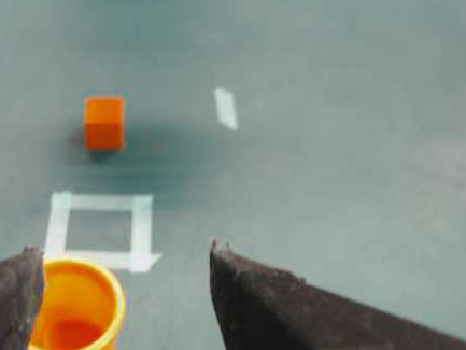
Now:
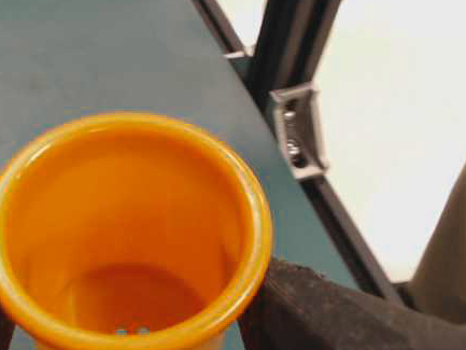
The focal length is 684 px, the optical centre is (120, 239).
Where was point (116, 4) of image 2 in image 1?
out of view
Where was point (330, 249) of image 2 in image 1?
out of view
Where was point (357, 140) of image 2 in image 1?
out of view
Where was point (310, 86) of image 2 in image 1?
out of view
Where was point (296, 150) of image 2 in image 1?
out of view
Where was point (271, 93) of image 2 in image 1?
out of view
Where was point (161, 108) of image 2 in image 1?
out of view
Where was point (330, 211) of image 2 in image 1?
out of view
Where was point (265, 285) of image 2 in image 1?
on the gripper
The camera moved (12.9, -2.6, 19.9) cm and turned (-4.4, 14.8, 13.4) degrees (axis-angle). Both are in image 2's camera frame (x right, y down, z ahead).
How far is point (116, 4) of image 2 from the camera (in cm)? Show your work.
Match in image 1: out of view, so can't triangulate
Depth ≈ 31.4 cm
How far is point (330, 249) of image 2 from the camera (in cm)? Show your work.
Match in image 1: out of view, so can't triangulate
Depth ≈ 24.7 cm
